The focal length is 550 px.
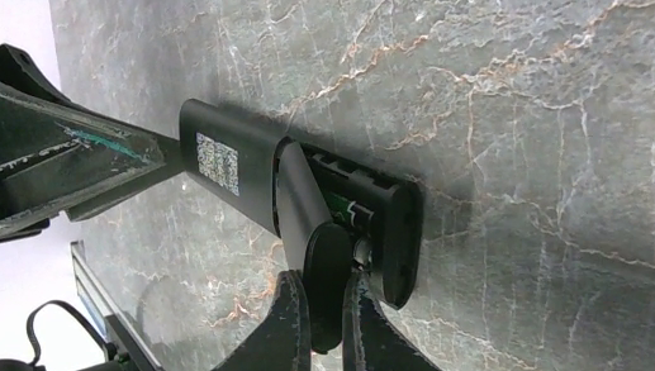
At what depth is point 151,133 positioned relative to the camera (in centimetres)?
25.2

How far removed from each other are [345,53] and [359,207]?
0.05 metres

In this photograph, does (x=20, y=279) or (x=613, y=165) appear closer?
(x=613, y=165)

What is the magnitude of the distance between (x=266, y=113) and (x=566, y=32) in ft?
0.44

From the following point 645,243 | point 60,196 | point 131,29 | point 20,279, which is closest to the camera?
point 645,243

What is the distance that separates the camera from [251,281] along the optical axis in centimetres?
25.7

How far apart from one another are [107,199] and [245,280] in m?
0.09

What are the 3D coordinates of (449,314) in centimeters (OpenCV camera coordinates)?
(3.4, 3.6, 15.0)

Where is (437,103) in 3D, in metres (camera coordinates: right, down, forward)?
(0.029, -0.021, 0.144)

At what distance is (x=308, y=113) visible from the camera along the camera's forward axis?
7.74 inches

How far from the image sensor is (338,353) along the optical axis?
0.09 meters

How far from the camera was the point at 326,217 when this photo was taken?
0.448ft

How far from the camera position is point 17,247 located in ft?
2.26

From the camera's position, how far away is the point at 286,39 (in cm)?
20.2

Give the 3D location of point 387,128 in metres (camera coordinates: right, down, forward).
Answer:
(0.018, -0.017, 0.163)

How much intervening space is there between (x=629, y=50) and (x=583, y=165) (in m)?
0.02

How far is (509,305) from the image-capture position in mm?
132

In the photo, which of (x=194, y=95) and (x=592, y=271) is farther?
(x=194, y=95)

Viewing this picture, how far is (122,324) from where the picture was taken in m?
0.52

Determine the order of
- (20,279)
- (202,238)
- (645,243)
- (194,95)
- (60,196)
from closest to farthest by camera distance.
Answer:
(645,243), (60,196), (194,95), (202,238), (20,279)

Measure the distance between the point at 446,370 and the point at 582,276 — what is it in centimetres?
5.5

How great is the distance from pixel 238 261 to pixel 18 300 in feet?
1.85

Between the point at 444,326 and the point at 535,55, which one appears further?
the point at 444,326
